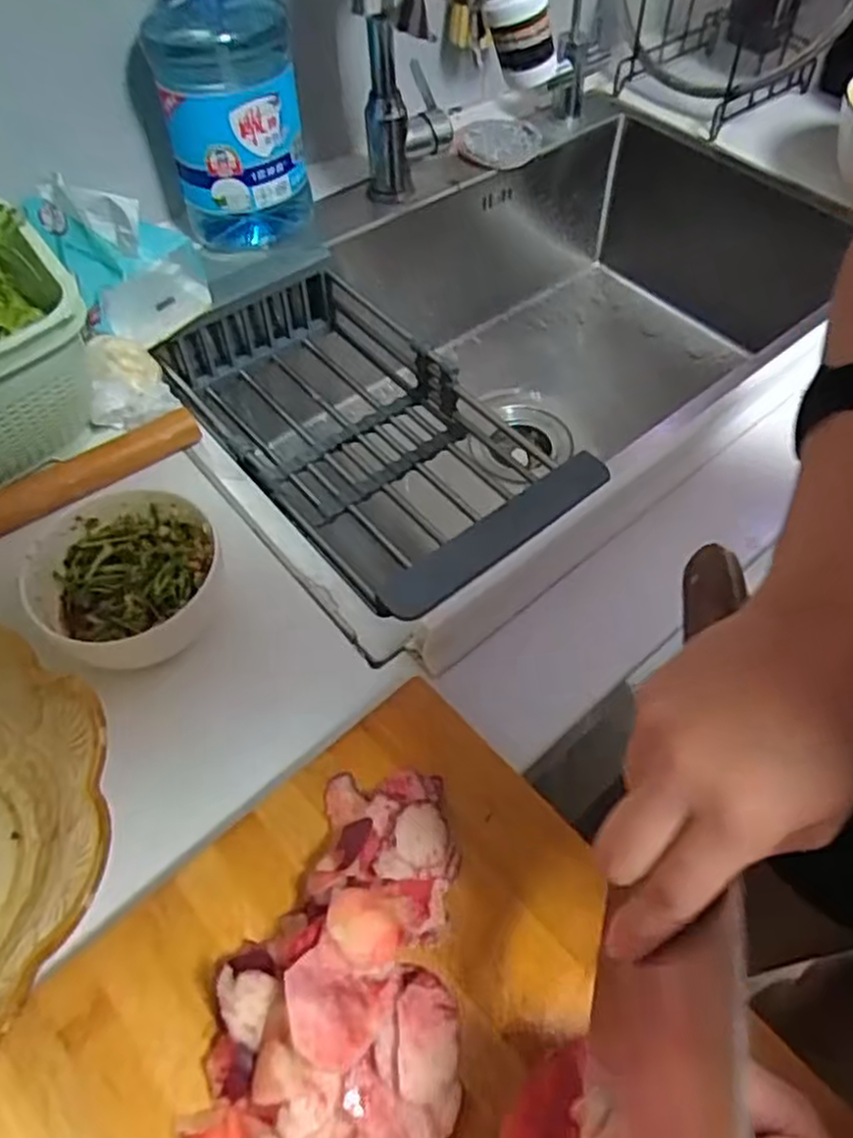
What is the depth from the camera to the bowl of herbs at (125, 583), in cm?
46.5
